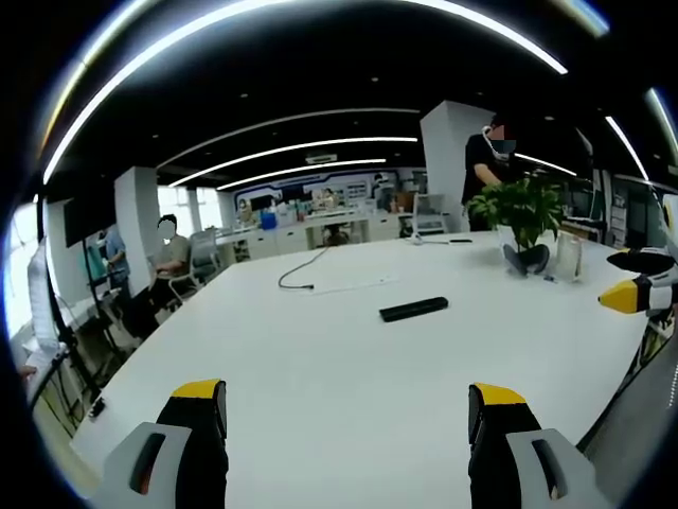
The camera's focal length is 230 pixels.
The spot at pixel [458, 143] and the spot at pixel [409, 202]: distance? Measure in centimetres. Just the number.
Answer: 109
As seen in the photo, which lies farther from the camera: the spot at pixel [222, 306] or the spot at pixel [253, 178]?
Answer: spot at pixel [253, 178]
Please tell me the depth of the spot at pixel [346, 297] as seen from the camera. Measure in centimetres. Just the number.
Answer: 57
